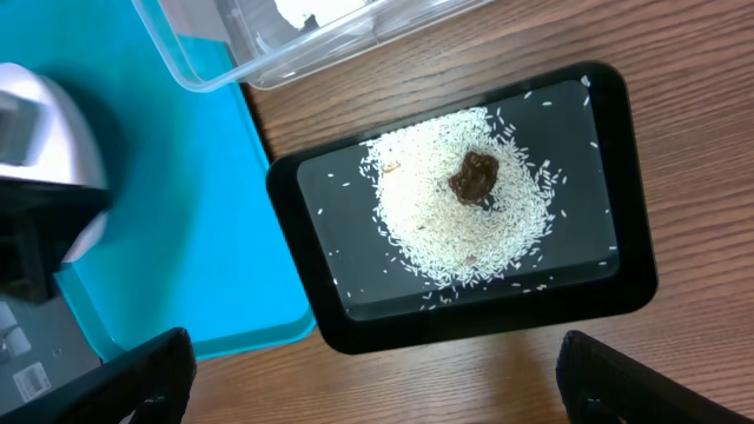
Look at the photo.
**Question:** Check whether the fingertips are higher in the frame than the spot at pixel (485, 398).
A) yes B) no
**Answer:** A) yes

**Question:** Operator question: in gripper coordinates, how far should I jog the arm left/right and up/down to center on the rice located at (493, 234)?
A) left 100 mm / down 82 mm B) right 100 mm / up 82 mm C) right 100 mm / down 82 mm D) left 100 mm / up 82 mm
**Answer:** C) right 100 mm / down 82 mm

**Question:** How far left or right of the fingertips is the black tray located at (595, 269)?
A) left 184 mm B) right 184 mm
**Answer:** B) right 184 mm

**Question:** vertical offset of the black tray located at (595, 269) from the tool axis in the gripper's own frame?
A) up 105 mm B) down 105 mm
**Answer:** B) down 105 mm

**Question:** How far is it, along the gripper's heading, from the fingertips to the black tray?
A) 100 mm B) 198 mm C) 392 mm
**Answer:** B) 198 mm

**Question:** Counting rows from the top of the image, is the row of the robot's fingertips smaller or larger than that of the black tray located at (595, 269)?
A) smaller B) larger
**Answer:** B) larger

